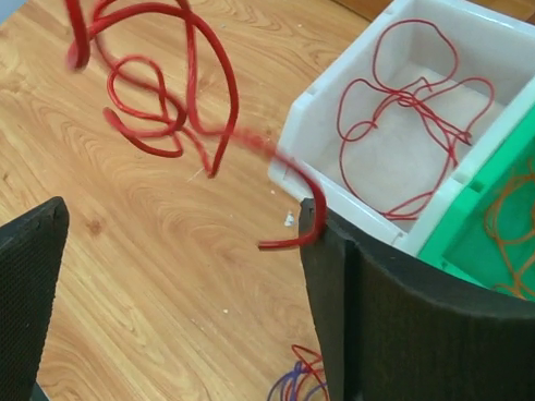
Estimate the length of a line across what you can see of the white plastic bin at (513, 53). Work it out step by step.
Real size ≈ 12.1 cm
Edges: (352, 43), (491, 154)
Apparent size = √((491 − 352)² + (154 − 43)²) = 178 px
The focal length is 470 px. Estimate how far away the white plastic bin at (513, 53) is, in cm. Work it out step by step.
Distance from the camera = focal length × real size / apparent size = 470 × 12.1 / 178 = 31.9 cm
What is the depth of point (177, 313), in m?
0.362
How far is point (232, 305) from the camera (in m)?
0.353
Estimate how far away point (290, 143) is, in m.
0.343
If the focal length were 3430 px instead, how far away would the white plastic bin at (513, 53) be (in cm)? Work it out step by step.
Distance from the camera = focal length × real size / apparent size = 3430 × 12.1 / 178 = 233.2 cm
